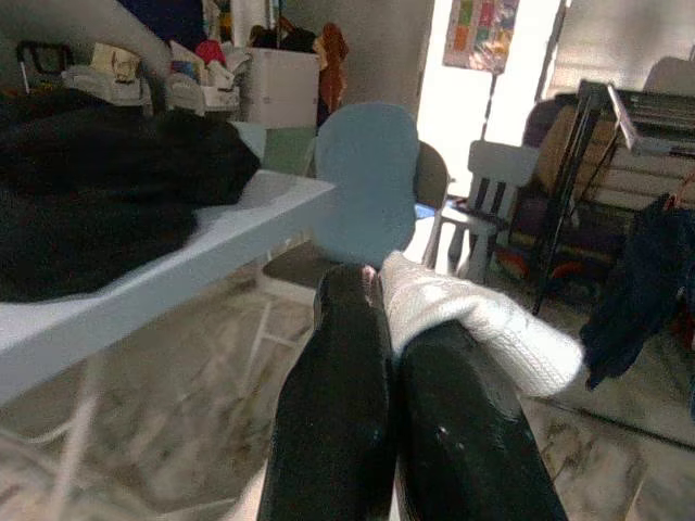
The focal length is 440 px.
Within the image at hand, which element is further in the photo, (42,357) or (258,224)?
(258,224)

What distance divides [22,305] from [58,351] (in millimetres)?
51

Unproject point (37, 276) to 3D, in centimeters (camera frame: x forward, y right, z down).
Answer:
(39.3, -28.0, 1.3)

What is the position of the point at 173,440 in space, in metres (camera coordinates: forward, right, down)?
(1.130, -0.453, 0.459)

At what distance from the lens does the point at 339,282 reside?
0.084 meters

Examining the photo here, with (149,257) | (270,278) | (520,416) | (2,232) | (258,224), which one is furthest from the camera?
(270,278)

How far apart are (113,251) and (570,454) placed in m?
1.236

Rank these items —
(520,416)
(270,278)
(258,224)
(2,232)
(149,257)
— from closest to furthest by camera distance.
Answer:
1. (520,416)
2. (2,232)
3. (149,257)
4. (258,224)
5. (270,278)

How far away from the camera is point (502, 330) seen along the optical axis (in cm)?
6.9

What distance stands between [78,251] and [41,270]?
0.038 metres

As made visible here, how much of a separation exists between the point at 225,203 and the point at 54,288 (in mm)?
280

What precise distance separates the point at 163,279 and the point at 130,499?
2.449 ft

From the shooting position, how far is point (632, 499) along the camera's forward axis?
107.2 cm

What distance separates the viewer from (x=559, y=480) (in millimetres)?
1109

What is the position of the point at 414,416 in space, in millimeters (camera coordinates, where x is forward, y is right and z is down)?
(59, 9, 21)

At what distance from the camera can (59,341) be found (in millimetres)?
400

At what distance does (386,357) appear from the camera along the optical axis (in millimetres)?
66

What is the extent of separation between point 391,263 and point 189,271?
473mm

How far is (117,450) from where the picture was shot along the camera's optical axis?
108.1 cm

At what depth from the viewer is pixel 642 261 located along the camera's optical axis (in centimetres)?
85.5

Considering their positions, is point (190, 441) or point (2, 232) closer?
point (2, 232)

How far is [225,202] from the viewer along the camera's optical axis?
64.2 cm

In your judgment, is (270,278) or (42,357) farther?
(270,278)
